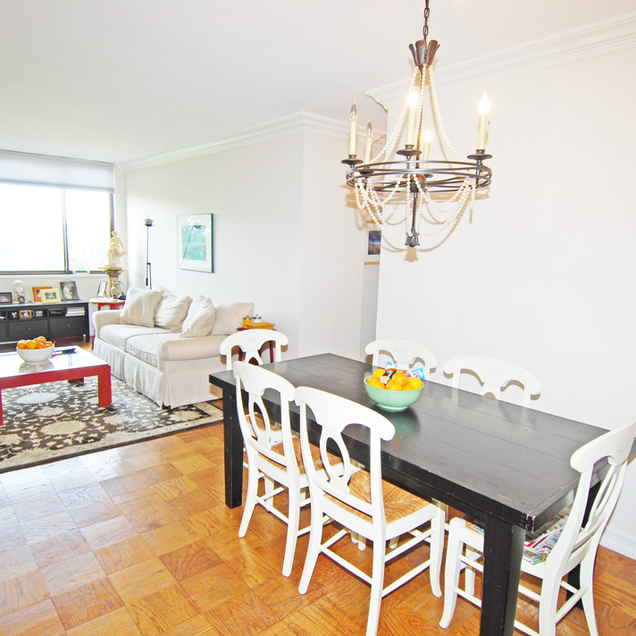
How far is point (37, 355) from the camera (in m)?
4.20
